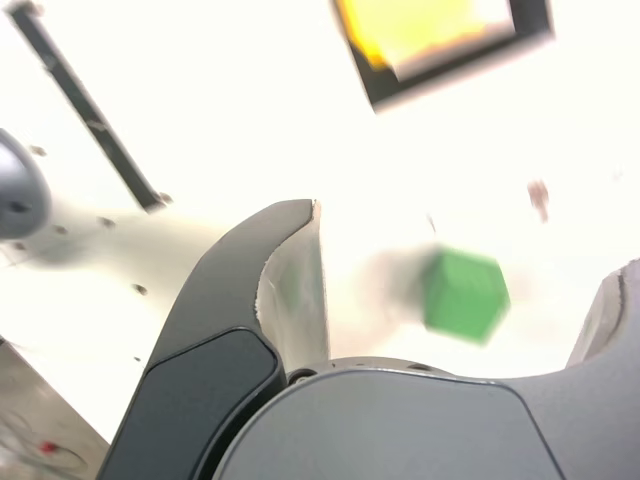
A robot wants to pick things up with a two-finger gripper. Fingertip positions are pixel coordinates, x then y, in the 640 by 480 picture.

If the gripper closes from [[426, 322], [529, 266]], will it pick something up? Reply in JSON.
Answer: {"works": true}

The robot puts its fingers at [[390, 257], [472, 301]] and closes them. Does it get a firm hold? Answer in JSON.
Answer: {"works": false, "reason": "finger_hits_object"}

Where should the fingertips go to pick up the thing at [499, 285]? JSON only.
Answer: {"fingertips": [[411, 288], [512, 284]]}

